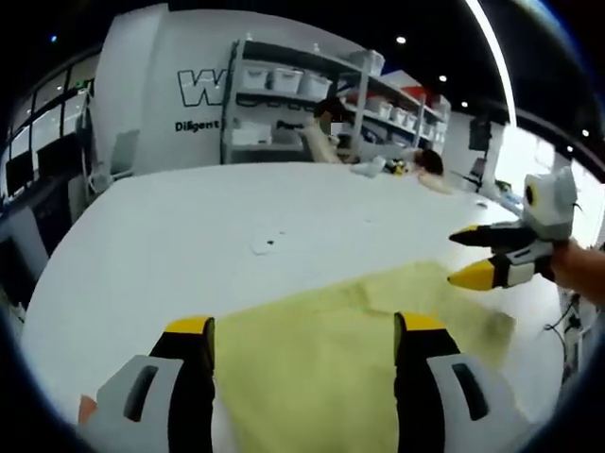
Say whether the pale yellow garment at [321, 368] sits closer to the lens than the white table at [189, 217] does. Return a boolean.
True
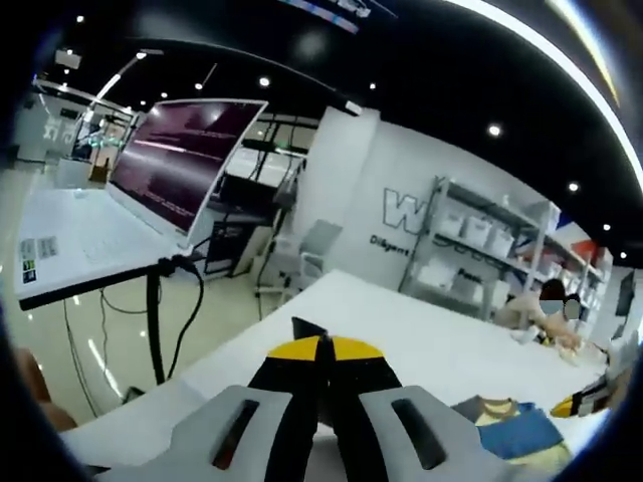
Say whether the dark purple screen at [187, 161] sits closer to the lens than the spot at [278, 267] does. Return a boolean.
True
